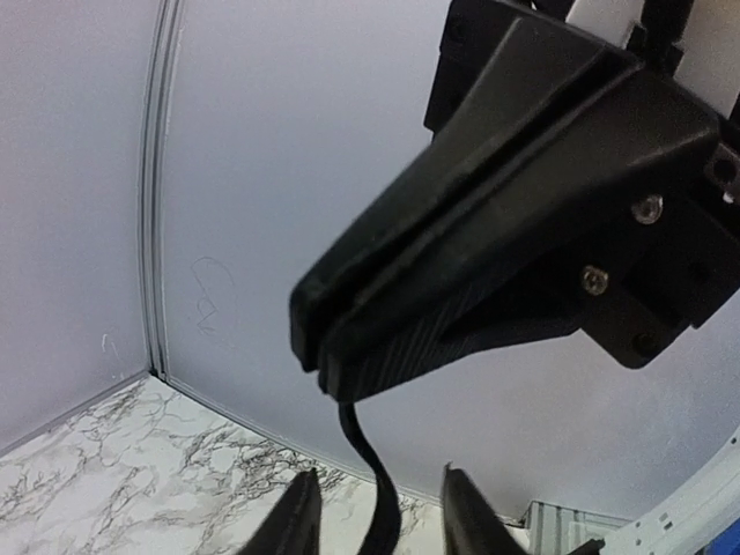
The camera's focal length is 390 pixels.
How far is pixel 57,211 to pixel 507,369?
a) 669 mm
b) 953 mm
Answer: a
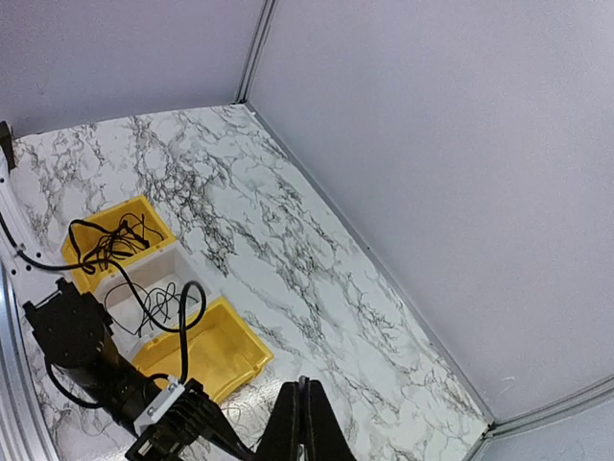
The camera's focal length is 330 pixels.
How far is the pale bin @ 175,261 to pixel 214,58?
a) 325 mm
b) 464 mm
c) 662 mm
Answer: c
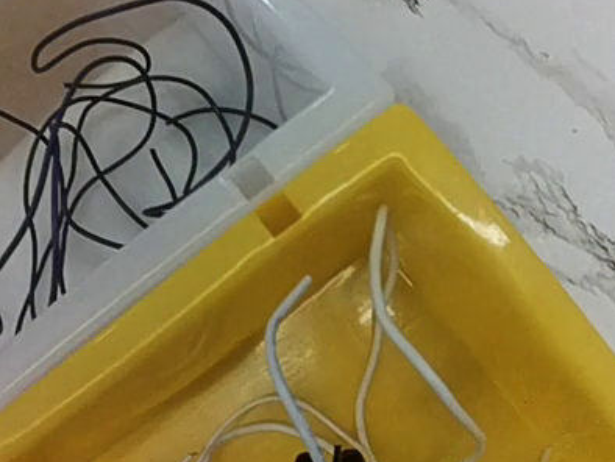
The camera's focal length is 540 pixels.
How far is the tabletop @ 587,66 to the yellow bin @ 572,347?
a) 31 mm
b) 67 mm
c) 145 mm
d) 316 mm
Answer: c
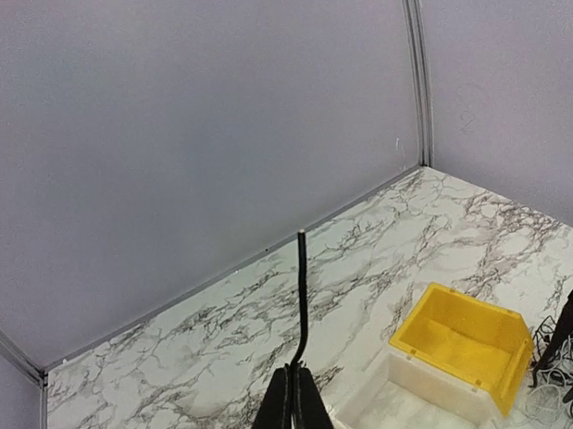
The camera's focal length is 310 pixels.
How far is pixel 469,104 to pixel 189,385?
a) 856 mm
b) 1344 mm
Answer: a
